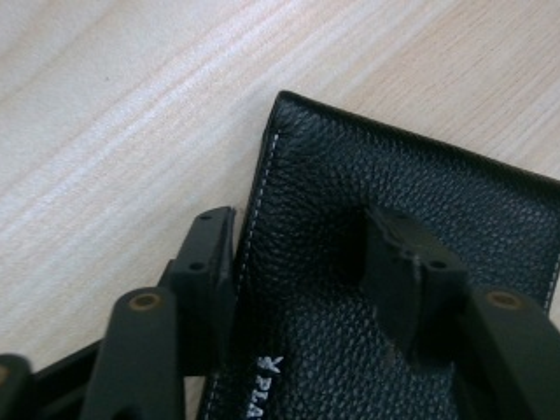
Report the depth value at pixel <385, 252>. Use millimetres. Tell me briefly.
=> Estimated at 80 millimetres.
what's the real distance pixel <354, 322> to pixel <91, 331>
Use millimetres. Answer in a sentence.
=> They're about 72 millimetres apart.
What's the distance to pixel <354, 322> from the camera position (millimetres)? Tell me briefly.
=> Roughly 101 millimetres from the viewpoint.
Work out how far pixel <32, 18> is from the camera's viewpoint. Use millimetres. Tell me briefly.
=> Looks like 100 millimetres.
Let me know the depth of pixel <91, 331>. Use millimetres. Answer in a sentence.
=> That's 103 millimetres.
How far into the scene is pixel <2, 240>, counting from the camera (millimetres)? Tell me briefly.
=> About 98 millimetres from the camera.
